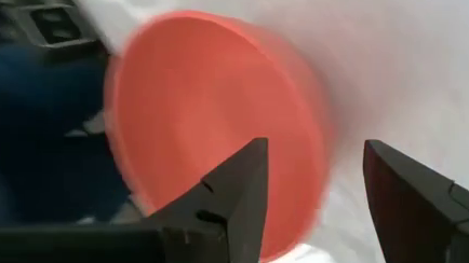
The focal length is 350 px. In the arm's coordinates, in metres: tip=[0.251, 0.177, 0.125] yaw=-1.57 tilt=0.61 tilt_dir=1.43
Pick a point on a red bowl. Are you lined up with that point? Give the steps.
Red bowl: pixel (212, 124)
Where the gripper would land if lowered straight down: (415, 80)
Offset right in the picture ~ -0.133 m
Offset up in the picture ~ -0.045 m
Picture right, in the arm's axes = (cos(yaw), sin(yaw)) = (cos(-1.57), sin(-1.57)) = (0.001, -1.000)
Picture up, in the arm's axes = (-sin(yaw), cos(yaw)) = (1.000, 0.001)
Move = offset right * picture right + offset up * picture up = -0.133 * (0.001, -1.000) + (-0.045) * (1.000, 0.001) = (-0.045, 0.133) m
Goal = tip + move = (0.251, 0.177) + (-0.045, 0.133) = (0.206, 0.310) m
Length of the move = sqrt((-0.045)**2 + 0.133**2) = 0.140 m
Lined up (within 0.02 m)? 0.140 >= 0.02, so no
